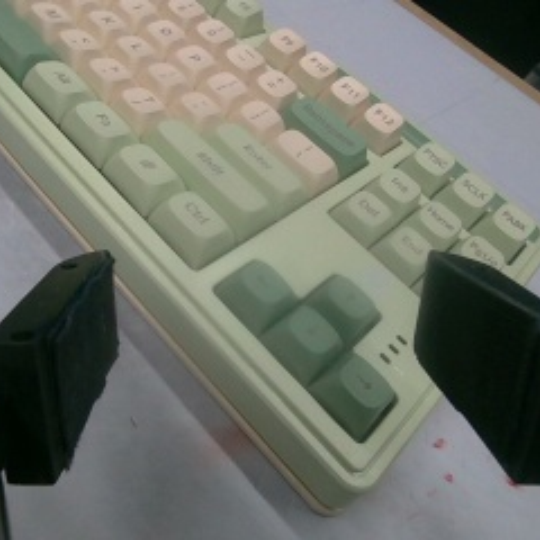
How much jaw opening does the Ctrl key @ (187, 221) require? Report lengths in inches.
Around 0.9 in.
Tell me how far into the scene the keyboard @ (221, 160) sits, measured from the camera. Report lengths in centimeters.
Around 16.5 cm.
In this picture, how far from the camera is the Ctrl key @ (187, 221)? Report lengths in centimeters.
Around 14.5 cm.
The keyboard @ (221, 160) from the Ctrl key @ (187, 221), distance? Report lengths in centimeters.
Around 3.1 cm.
